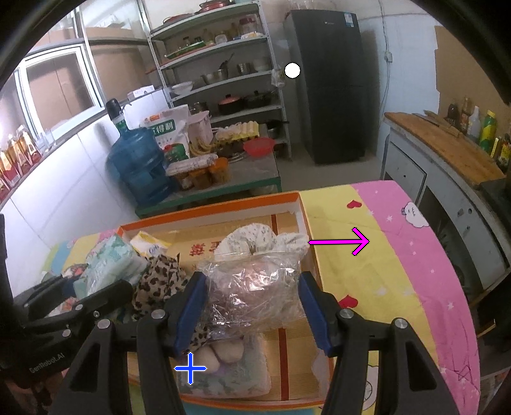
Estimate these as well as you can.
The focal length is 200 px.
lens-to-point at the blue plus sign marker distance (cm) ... 12.3
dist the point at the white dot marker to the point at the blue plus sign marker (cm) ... 215.7
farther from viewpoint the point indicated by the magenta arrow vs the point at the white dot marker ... point at the white dot marker
